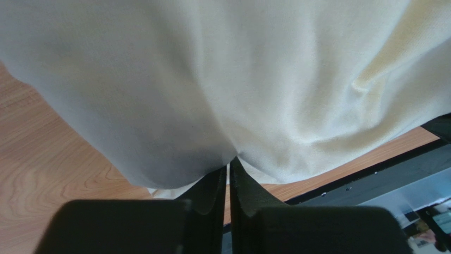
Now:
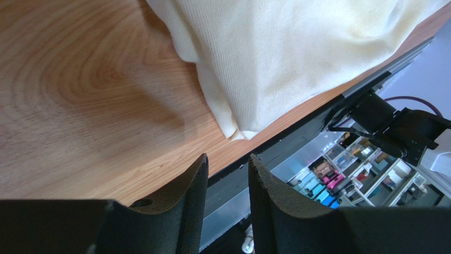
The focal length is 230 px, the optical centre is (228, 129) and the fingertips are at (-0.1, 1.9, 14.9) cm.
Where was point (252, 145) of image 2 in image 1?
[322, 181]
